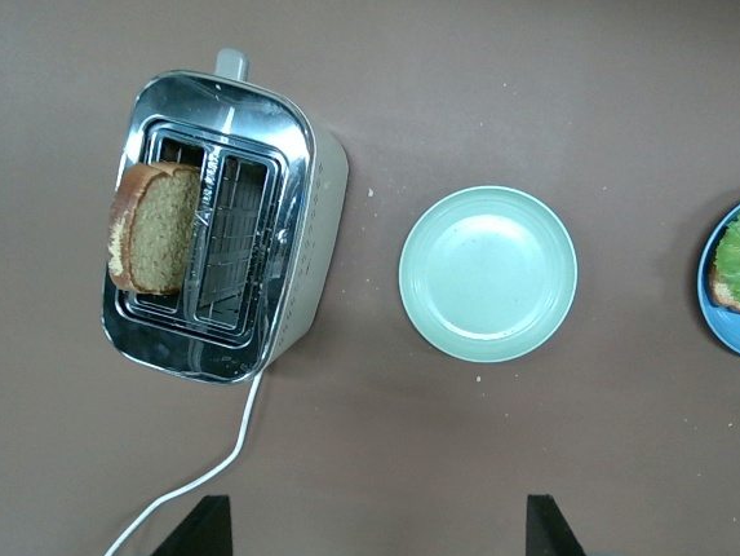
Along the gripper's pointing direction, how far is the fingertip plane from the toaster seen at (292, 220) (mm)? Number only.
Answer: 250
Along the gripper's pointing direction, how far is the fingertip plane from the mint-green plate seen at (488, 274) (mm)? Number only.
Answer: 422
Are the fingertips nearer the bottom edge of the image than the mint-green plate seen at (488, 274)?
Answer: yes
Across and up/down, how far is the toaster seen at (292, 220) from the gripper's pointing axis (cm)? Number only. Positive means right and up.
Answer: [-8.7, 11.7]
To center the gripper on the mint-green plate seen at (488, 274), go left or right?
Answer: right
